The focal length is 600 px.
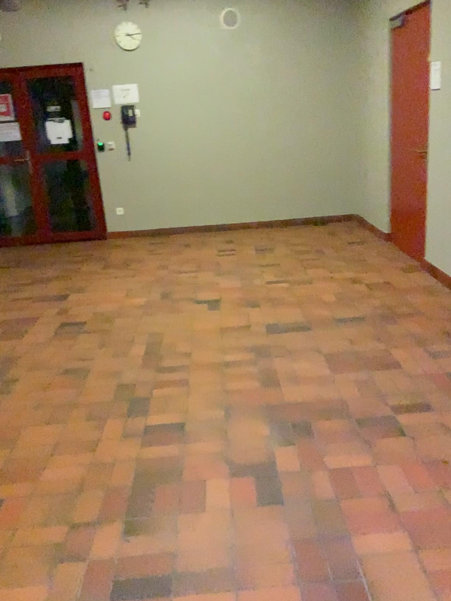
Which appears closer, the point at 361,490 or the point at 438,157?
the point at 361,490

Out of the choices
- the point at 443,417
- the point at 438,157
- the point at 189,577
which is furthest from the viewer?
the point at 438,157

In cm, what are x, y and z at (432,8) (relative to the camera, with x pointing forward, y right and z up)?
(471, 163, 230)

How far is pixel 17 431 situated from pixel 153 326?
58.1 inches

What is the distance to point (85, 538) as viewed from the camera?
2.20 meters

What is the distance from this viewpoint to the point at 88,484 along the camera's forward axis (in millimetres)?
2519

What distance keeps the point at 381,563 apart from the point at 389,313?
99.0 inches

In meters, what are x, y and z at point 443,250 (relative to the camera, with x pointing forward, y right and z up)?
(4.74, 1.74, 0.39)

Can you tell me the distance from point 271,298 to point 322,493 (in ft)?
8.27

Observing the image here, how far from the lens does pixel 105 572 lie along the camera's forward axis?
2.03 metres

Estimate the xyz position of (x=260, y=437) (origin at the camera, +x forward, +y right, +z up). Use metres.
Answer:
(2.78, 0.16, -0.63)

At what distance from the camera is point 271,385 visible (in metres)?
3.27

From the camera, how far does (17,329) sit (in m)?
4.47

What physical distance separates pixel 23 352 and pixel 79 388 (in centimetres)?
81

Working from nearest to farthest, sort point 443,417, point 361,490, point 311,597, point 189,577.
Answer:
point 311,597, point 189,577, point 361,490, point 443,417

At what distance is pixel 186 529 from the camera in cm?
220

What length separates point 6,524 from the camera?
2.32m

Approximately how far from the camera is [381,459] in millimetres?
2520

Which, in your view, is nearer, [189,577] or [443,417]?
[189,577]

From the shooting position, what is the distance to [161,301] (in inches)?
192

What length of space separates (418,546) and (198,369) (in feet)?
5.91

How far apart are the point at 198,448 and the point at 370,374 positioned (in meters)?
1.12
